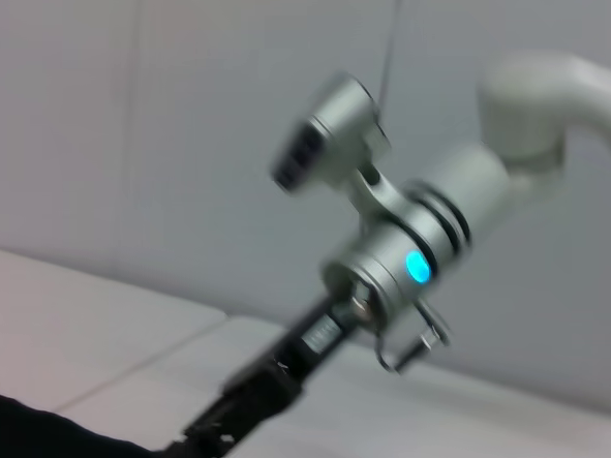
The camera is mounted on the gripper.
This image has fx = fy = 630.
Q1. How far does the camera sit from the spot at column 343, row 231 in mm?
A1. 867 millimetres

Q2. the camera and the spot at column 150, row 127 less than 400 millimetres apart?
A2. no

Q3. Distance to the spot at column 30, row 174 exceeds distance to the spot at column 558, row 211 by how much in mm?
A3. 195 millimetres

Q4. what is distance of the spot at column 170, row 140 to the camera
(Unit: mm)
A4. 911 millimetres

